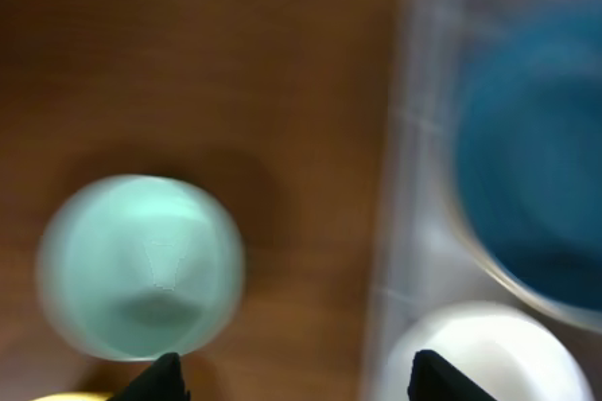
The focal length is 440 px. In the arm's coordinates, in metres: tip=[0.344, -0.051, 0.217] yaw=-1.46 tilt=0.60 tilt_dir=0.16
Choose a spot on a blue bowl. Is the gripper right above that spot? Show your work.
Blue bowl: at (593, 151)
Going straight down, the gripper lands at: (311, 310)
Offset right in the image ≈ 0.196 m
Offset up in the image ≈ 0.112 m
Image right, in the arm's axes = (cos(yaw), sin(yaw)) = (cos(-1.46), sin(-1.46)) = (0.111, -0.994)
Image up, in the arm's axes = (-sin(yaw), cos(yaw)) = (0.994, 0.111)
Move = offset right × image right + offset up × image up = 0.196 × (0.111, -0.994) + 0.112 × (0.994, 0.111) = (0.133, -0.182) m
Goal = tip + move = (0.344, -0.051) + (0.133, -0.182) = (0.477, -0.233) m
Length of the move = √(0.133² + (-0.182)²) = 0.225 m
Lined up (within 0.02 m)? 0.225 ≥ 0.02, so no
